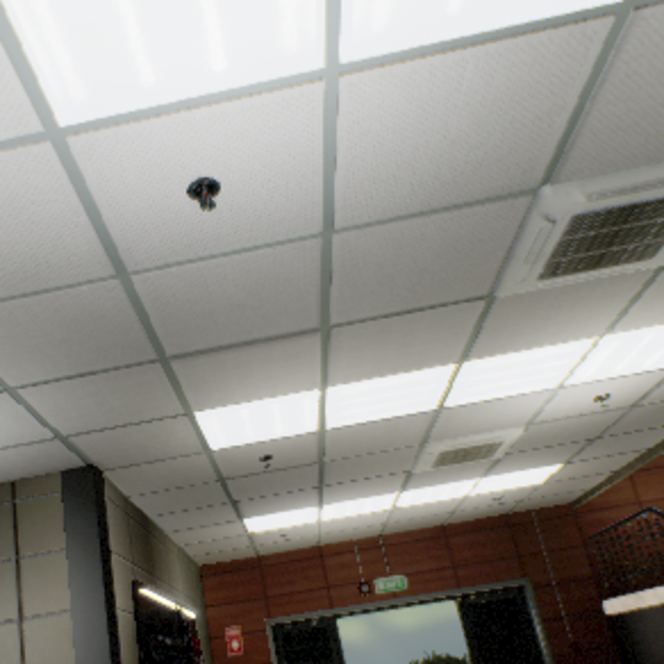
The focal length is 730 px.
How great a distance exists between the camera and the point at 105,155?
9.04 feet

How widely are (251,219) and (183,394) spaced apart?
2.00 m

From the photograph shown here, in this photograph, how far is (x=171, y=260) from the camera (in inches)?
137

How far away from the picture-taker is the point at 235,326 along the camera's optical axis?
4224mm

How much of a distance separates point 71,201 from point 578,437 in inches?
263

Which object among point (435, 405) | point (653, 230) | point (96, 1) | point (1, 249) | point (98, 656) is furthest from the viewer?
point (435, 405)

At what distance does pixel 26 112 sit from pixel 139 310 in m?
1.51

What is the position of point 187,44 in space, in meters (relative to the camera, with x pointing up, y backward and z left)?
(0.91, -2.43, 0.48)

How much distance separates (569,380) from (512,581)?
6243mm

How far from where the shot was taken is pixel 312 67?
2.66m

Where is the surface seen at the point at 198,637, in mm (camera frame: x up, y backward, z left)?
(-4443, -9928, 1928)

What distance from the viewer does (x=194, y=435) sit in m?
5.74

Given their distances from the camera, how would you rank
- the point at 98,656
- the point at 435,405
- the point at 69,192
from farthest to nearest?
the point at 435,405 → the point at 98,656 → the point at 69,192

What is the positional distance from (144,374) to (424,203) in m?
2.04

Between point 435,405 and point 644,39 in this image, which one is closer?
point 644,39

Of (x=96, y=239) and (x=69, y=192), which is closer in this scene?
(x=69, y=192)

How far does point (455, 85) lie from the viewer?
2937 millimetres

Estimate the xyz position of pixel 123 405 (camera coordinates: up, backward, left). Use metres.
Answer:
(-0.52, -4.90, 1.47)

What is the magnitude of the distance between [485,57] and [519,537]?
33.6 feet

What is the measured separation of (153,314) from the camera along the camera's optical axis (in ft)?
12.8

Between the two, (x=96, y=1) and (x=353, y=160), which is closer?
(x=96, y=1)

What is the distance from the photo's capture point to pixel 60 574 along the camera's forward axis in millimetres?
5483

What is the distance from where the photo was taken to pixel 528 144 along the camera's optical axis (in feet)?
11.1
